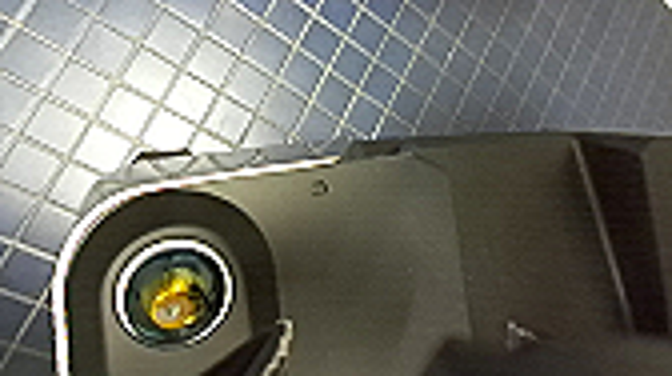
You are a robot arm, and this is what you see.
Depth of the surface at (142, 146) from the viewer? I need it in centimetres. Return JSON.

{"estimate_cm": 42.6}

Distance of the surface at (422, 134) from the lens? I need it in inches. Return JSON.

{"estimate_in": 21.5}

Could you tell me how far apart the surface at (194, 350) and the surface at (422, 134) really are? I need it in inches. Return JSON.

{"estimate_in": 18.0}

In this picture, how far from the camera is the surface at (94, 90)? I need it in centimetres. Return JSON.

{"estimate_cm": 40.4}

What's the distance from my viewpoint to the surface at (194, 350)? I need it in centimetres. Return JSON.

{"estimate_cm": 17.8}

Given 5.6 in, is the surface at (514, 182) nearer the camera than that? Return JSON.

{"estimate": false}

